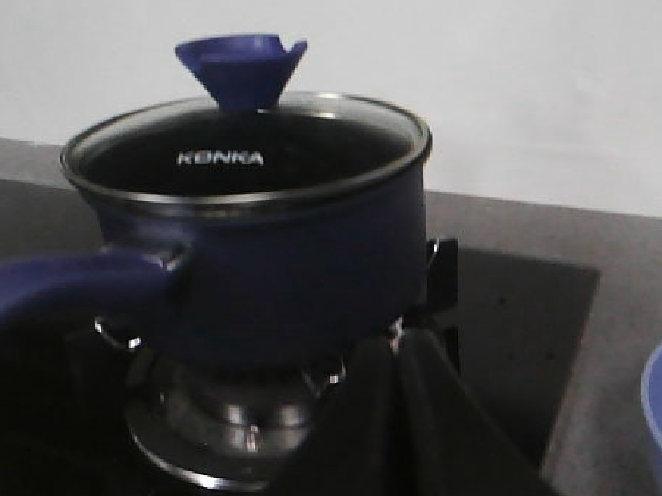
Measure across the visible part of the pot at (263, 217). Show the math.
True span ≈ 14.4 cm
Edges: (176, 358), (180, 45)
Span in pixels = √((180 − 176)² + (358 − 45)²) = 313 px
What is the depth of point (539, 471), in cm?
34.3
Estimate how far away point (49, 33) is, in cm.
72.5
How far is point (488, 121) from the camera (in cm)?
60.9
